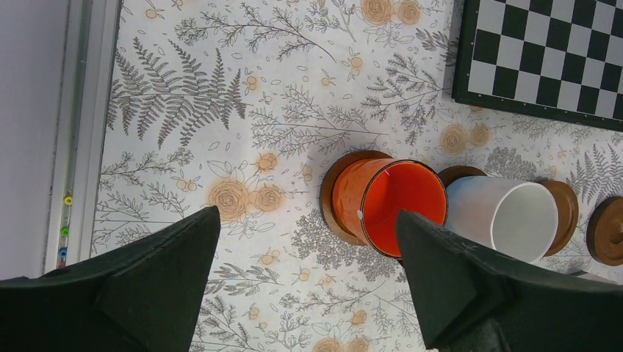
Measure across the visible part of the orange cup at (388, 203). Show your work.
Physical size ≈ 8.3 cm
Edges: (364, 241), (416, 161)
Size in pixels = sqrt((416 - 364)^2 + (241 - 161)^2) = 95 px
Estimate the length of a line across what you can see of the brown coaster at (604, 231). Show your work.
Physical size ≈ 9.8 cm
Edges: (604, 201), (604, 263)
Size in pixels = 263 - 201 = 62 px
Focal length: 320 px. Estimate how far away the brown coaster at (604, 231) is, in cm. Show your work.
Depth = focal length * physical size / size in pixels = 320 * 9.8 / 62 = 50.6 cm
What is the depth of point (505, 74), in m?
0.38
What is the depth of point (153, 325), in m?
0.09
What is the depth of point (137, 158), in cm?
29.7
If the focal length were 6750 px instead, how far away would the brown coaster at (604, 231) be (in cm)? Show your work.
Depth = focal length * physical size / size in pixels = 6750 * 9.8 / 62 = 1066.9 cm
